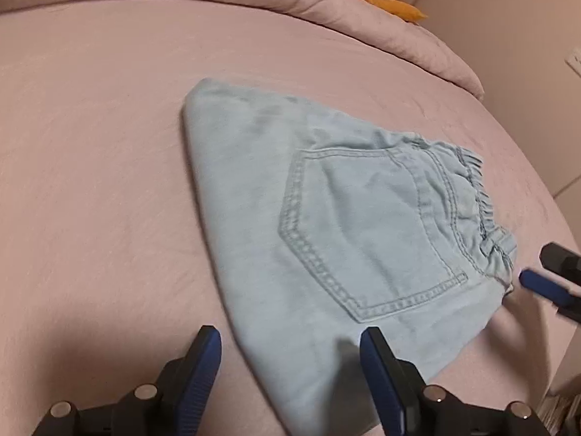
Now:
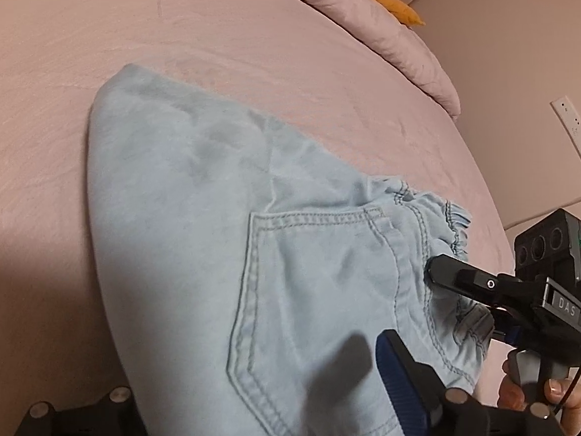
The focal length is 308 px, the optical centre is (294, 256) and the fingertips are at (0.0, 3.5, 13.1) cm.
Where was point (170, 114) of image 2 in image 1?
[236, 103]
